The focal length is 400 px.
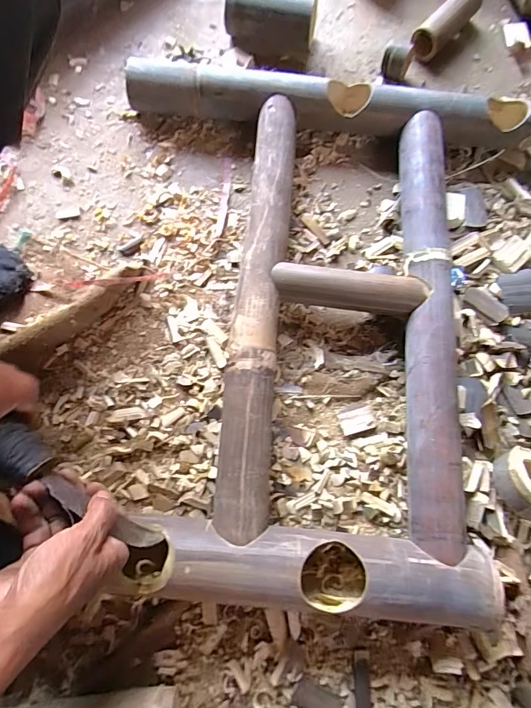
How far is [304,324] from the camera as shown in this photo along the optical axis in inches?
21.54

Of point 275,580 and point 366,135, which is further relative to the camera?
point 366,135

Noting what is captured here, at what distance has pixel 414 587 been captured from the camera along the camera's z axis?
1.313 feet

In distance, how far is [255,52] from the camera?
0.67m

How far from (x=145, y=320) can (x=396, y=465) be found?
1.222ft

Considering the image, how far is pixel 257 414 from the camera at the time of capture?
45.5 cm

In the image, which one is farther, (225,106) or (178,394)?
(225,106)

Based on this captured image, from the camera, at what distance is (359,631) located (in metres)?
0.46

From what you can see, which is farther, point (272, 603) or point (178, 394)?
point (178, 394)

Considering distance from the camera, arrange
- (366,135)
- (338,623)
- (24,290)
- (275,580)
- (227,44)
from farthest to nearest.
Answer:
(227,44) > (366,135) > (24,290) > (338,623) > (275,580)

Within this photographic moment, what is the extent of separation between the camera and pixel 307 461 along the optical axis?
50.3cm

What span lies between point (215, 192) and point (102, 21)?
37.4cm

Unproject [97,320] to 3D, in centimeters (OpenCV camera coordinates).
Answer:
(-22.1, -4.5, 53.8)

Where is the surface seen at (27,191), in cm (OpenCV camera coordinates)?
(-34.9, -23.9, 59.4)

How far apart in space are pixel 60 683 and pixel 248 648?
0.20 meters

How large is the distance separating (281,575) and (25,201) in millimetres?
602

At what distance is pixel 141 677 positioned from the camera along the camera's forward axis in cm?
44.2

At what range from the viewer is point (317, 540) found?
42.7 cm

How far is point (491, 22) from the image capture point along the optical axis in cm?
69.4

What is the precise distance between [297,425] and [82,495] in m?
0.25

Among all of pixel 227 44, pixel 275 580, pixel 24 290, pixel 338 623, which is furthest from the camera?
pixel 227 44

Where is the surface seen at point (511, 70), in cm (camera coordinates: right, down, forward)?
(41.8, -48.2, 64.3)

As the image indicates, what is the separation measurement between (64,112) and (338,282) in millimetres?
516
